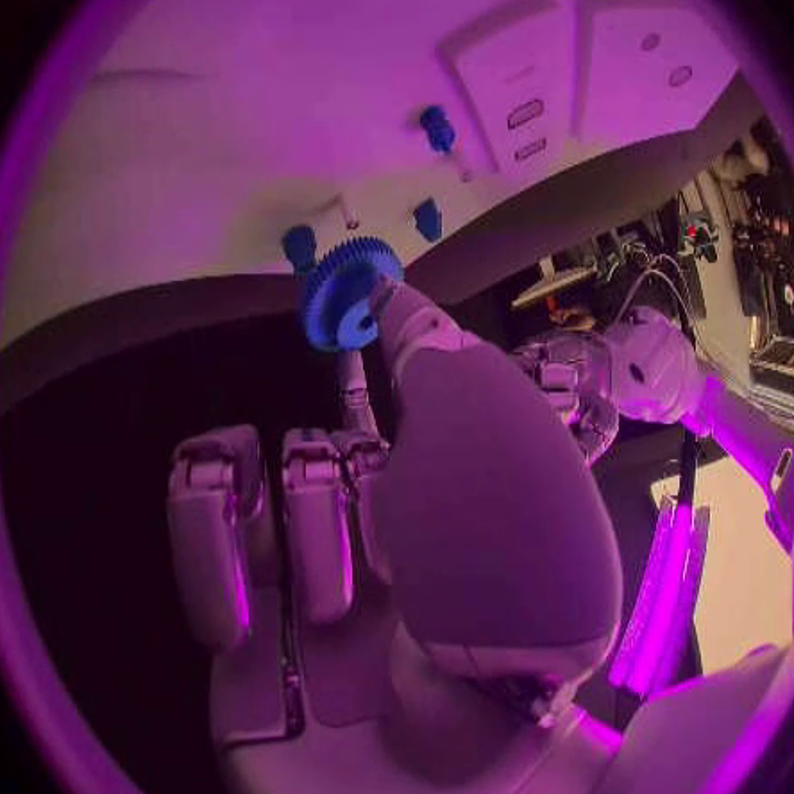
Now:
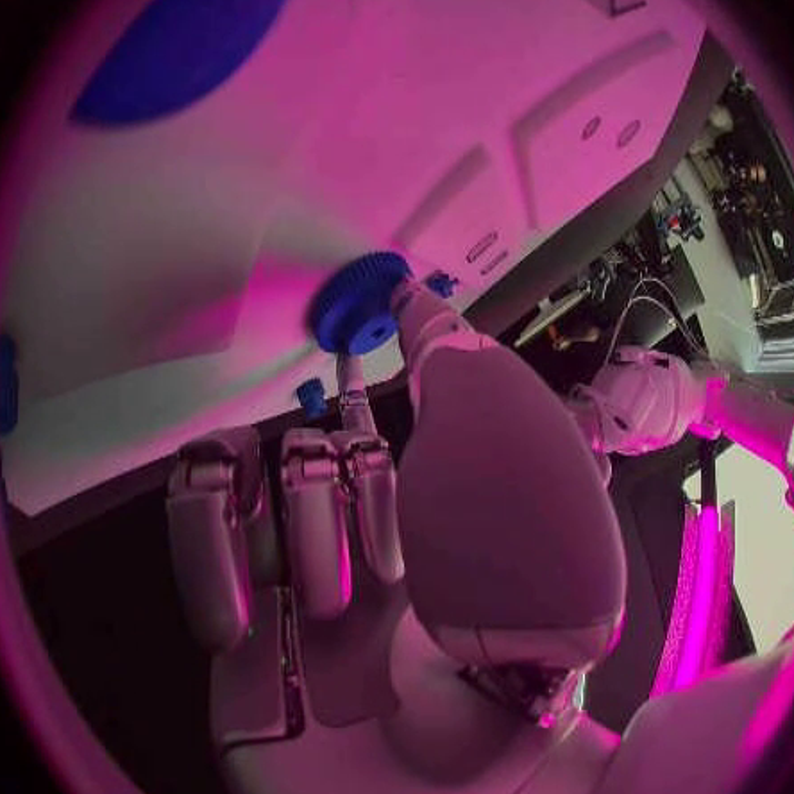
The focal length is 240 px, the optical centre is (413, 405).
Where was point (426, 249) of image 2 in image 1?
[475, 71]
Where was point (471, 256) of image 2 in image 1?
[512, 120]
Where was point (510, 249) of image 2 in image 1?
[549, 142]
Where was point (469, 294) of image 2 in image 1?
[492, 190]
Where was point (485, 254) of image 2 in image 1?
[526, 128]
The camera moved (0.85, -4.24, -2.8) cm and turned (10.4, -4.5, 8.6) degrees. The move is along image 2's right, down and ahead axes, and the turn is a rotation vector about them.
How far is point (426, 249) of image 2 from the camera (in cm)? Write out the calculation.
In image 1: (475, 71)
Lens distortion: too large to triangulate
Depth by eye ≈ 11.0 cm
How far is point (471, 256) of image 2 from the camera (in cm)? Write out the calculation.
In image 1: (512, 120)
Lens distortion: too large to triangulate
Depth by eye ≈ 14.0 cm
